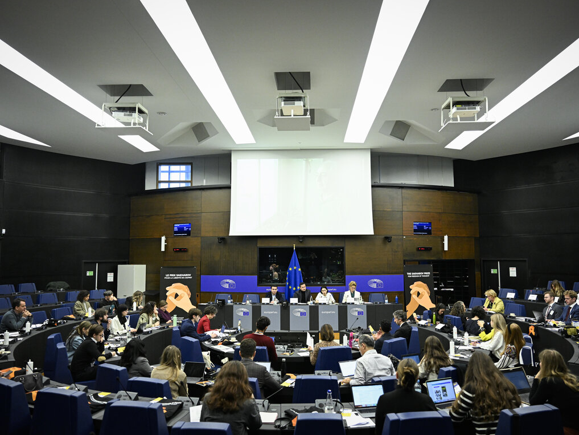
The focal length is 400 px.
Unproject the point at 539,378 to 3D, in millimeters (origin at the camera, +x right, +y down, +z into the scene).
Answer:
(2161, 1392, 3376)

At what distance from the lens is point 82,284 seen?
1353cm

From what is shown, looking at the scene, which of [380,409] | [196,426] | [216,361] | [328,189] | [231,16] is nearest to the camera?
[196,426]

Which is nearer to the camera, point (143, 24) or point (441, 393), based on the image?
point (441, 393)

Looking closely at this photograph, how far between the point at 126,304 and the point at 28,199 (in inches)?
208

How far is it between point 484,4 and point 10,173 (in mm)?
12901

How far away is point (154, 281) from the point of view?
13.9 meters

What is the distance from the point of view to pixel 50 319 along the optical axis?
7.51m

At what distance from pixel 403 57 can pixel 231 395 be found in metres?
5.88

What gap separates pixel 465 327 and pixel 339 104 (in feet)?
17.3

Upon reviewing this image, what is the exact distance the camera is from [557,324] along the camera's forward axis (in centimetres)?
718

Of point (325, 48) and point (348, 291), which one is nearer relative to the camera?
point (325, 48)

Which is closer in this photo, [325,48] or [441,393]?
[441,393]

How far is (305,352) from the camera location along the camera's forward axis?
235 inches

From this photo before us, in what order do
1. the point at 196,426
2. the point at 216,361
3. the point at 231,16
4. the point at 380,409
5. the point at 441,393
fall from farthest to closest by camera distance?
the point at 216,361, the point at 231,16, the point at 441,393, the point at 380,409, the point at 196,426

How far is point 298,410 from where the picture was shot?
345 cm

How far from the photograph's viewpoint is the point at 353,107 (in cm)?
928

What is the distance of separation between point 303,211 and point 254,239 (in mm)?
1873

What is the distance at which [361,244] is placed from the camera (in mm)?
12921

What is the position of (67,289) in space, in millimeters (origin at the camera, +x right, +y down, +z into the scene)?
(-6767, 2190, 12333)

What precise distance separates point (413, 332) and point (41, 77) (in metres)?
8.10

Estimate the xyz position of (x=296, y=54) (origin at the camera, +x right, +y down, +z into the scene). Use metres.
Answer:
(0.13, -2.72, 6.67)

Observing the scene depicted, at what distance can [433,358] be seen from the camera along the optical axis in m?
4.17
